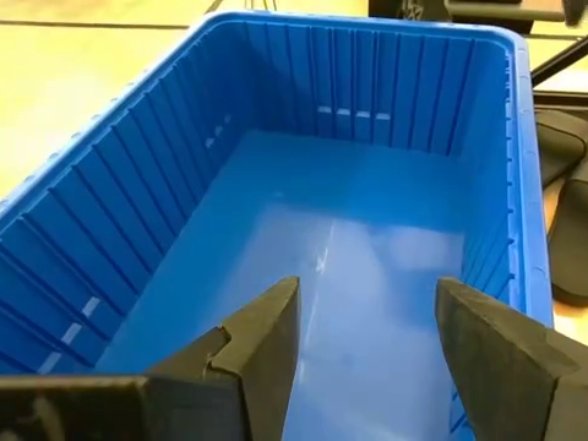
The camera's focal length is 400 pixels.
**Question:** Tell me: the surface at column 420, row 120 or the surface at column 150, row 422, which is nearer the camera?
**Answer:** The surface at column 150, row 422 is closest.

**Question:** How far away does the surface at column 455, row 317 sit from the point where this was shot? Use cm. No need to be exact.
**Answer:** Somewhere near 9 centimeters.

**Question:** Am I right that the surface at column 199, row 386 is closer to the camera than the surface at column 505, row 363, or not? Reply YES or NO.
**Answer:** YES

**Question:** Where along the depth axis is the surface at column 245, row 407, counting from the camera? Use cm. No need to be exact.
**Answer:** Estimated at 6 centimeters.

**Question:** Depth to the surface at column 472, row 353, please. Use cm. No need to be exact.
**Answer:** It's roughly 8 centimeters from the lens.

